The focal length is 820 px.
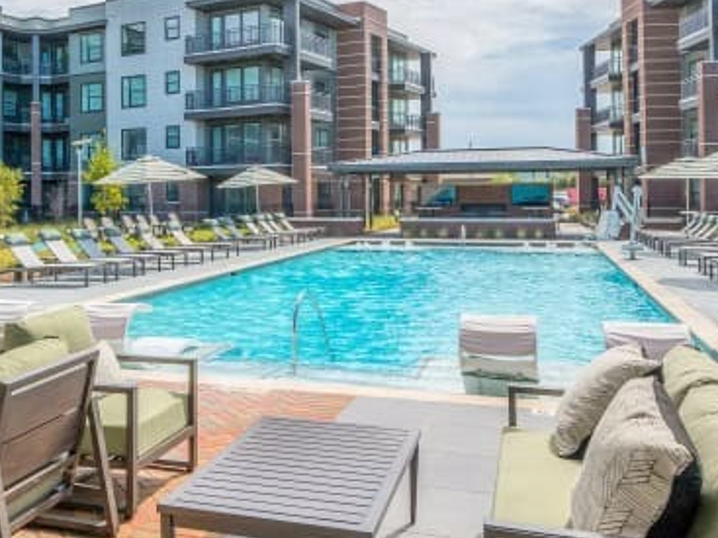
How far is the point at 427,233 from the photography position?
2811 centimetres

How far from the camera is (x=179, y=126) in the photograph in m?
36.8

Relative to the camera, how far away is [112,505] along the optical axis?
386cm

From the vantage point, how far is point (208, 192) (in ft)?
120

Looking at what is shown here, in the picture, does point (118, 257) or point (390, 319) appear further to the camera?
point (118, 257)

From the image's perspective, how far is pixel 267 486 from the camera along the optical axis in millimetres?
3303

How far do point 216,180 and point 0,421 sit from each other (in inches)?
1355

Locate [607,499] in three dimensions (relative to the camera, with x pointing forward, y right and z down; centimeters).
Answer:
(262, 71, 66)

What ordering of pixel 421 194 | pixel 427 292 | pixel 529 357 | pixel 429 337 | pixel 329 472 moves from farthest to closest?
pixel 421 194
pixel 427 292
pixel 429 337
pixel 529 357
pixel 329 472

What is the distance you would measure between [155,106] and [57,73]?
702 centimetres

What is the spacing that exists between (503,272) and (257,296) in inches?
251

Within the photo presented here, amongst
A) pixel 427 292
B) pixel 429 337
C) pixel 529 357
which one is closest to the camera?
pixel 529 357

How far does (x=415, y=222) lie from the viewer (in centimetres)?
2824

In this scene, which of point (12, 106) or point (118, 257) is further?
point (12, 106)

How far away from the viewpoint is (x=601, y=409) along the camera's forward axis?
3804mm

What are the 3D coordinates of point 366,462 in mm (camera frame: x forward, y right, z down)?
(3628, 16, 814)

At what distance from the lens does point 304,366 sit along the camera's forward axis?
8.95 metres

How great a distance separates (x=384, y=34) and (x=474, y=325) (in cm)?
3618

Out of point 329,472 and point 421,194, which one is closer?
point 329,472

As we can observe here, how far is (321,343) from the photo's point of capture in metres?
11.6

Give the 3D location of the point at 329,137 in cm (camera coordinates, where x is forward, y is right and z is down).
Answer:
(3923, -147, -630)

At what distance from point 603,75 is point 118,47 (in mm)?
27095

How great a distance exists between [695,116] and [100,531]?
3658 centimetres
